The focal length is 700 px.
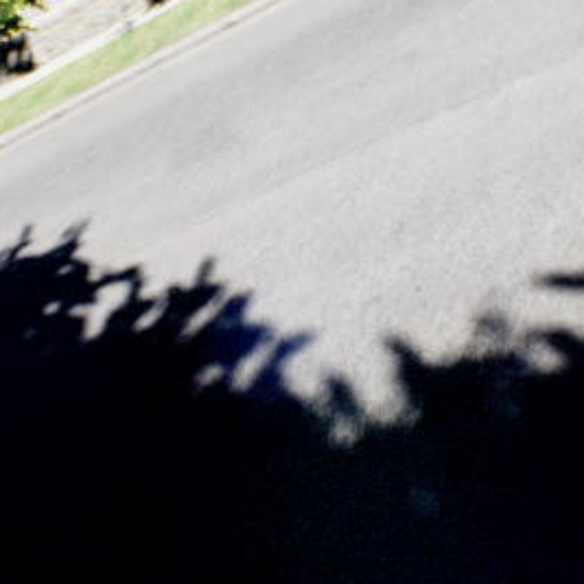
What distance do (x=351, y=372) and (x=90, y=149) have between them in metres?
5.26

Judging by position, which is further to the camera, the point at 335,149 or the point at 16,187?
the point at 16,187

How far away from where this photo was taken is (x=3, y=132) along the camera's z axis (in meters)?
9.68

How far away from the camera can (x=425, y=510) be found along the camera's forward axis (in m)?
2.92

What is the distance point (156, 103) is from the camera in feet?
25.5

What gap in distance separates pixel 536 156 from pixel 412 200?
2.46 ft

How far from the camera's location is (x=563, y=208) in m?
3.65

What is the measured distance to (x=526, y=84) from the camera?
15.0 feet

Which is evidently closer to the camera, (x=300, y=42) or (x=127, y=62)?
(x=300, y=42)

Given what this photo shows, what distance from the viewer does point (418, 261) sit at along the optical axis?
3880 mm

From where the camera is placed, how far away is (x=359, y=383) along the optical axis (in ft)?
11.5

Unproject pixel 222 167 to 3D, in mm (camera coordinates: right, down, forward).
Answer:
(-598, -1074, 5798)

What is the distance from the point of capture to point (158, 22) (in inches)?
397

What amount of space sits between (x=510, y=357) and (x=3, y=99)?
10645 millimetres

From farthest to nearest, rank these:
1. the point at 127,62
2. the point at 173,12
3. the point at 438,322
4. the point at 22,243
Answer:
the point at 173,12 > the point at 127,62 > the point at 22,243 > the point at 438,322

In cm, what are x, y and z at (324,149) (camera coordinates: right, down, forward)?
(24, -109, 520)

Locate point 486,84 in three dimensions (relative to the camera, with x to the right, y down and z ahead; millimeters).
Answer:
(1352, -1466, 4794)

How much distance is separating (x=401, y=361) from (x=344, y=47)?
395 cm

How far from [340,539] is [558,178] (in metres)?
2.18

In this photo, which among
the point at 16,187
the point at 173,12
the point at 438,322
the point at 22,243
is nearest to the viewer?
the point at 438,322

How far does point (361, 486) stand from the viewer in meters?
3.12

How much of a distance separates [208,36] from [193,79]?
1258mm

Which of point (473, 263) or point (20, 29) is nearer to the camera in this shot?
point (473, 263)
